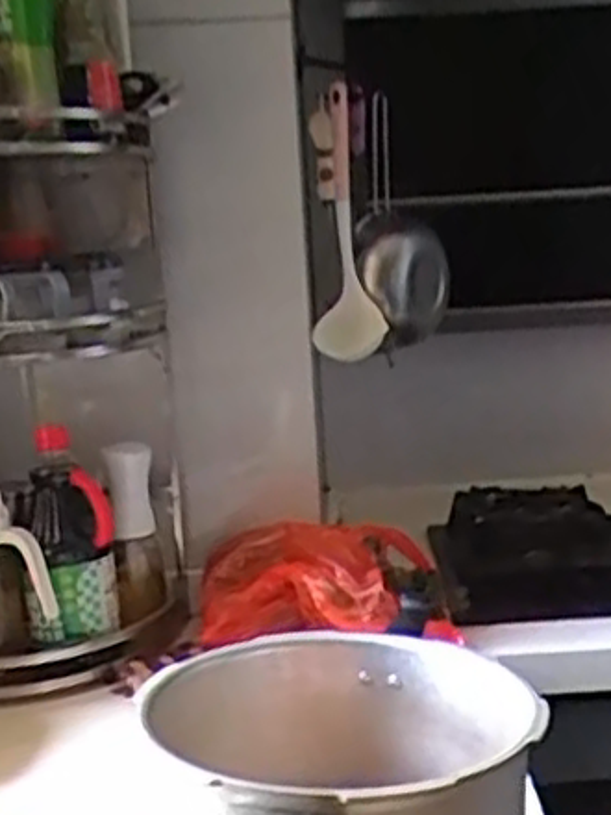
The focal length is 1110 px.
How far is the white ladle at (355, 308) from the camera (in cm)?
135.0
